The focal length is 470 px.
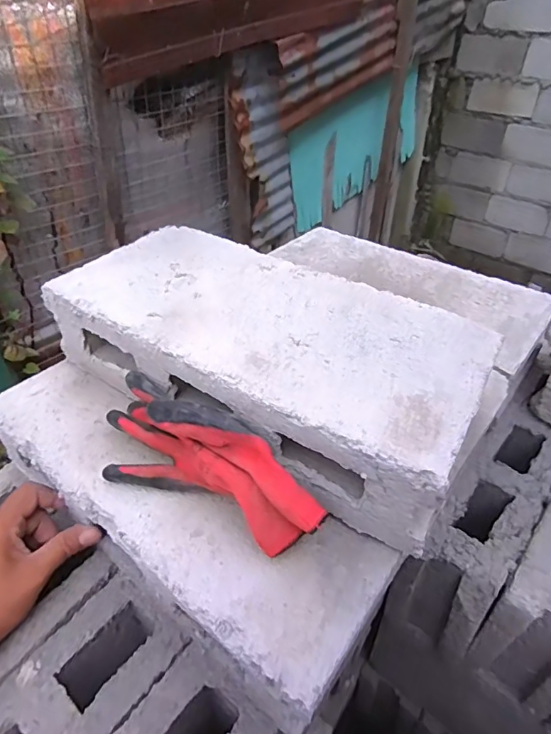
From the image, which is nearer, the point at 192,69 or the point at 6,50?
the point at 6,50

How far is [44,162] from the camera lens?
1429 millimetres

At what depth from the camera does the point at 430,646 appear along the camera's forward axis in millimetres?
588

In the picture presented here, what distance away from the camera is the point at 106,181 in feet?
5.256

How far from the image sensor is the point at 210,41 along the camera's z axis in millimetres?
1527

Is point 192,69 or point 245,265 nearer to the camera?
point 245,265

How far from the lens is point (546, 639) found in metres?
0.459

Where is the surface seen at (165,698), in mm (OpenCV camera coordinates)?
(-86, 261, 373)

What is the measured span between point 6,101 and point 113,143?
1.069 ft

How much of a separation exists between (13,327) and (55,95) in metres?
0.748

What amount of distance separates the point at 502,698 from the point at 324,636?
14.78 inches

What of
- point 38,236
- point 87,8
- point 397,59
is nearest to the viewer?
point 87,8

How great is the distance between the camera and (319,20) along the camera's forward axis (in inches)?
69.71

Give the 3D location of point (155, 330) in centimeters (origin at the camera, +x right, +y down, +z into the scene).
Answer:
(-10.4, -3.2, 41.2)

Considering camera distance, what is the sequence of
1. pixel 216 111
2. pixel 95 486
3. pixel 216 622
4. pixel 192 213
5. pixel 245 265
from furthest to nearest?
pixel 192 213 > pixel 216 111 > pixel 245 265 > pixel 95 486 > pixel 216 622

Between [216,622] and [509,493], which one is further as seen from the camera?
[509,493]

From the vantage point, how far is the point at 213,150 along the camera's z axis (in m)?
1.881

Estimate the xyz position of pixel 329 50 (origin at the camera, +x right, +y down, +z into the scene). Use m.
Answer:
(0.217, -1.264, 1.891)

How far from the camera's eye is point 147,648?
40.6 cm

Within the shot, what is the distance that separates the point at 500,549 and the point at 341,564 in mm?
208

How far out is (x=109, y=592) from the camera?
1.432 feet

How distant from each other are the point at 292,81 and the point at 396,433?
6.197 ft

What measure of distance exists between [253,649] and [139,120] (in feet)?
5.450
